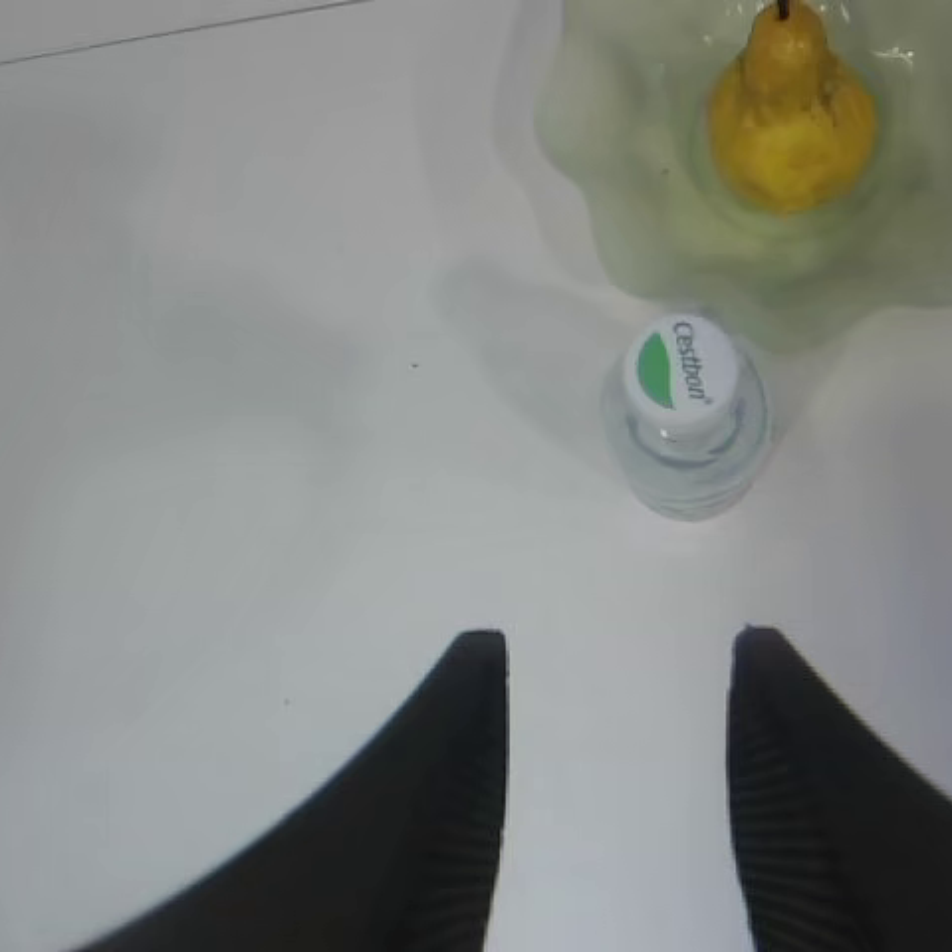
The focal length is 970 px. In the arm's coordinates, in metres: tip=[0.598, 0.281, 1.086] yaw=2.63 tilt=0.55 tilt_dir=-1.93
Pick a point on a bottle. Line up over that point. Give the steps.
Bottle: at (687, 417)
Going straight down, the gripper lands at: (670, 642)
Gap right in the image ≈ 0.009 m
Gap up in the image ≈ 0.064 m
Image right, in the arm's axes = (cos(yaw), sin(yaw)) = (cos(2.63), sin(2.63)) = (-0.872, 0.490)
Image up, in the arm's axes = (-sin(yaw), cos(yaw)) = (-0.490, -0.872)
Move = gap right × image right + gap up × image up = 0.009 × (-0.872, 0.490) + 0.064 × (-0.490, -0.872) = (-0.039, -0.051) m
New position = tip + move = (0.598, 0.281) + (-0.039, -0.051) = (0.559, 0.230) m
Distance to move = √((-0.039)² + (-0.051)²) = 0.064 m
Lined up already (within 0.02 m)? 0.064 ≥ 0.02, so no
